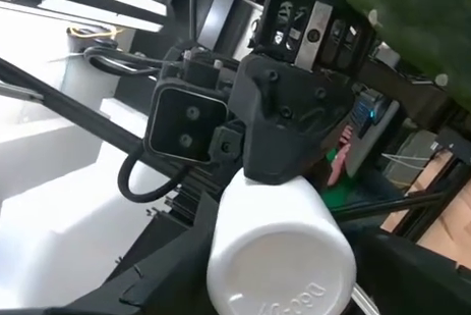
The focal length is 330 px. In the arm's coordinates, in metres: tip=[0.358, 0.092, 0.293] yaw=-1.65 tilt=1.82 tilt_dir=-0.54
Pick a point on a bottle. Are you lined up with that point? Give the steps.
Bottle: at (281, 262)
Going straight down, the gripper lands at: (291, 236)
Offset right in the image ≈ -0.008 m
Offset up in the image ≈ -0.017 m
Image right, in the arm's axes = (cos(yaw), sin(yaw)) = (cos(-1.65), sin(-1.65)) = (-0.079, -0.997)
Image up, in the arm's axes = (-sin(yaw), cos(yaw)) = (0.997, -0.079)
Move = offset right * image right + offset up * image up = -0.008 * (-0.079, -0.997) + (-0.017) * (0.997, -0.079) = (-0.016, 0.009) m
New position = tip + move = (0.358, 0.092) + (-0.016, 0.009) = (0.342, 0.101) m
Length of the move = sqrt((-0.016)^2 + 0.009^2) = 0.018 m
Lined up (within 0.02 m)? 0.018 < 0.02, so yes
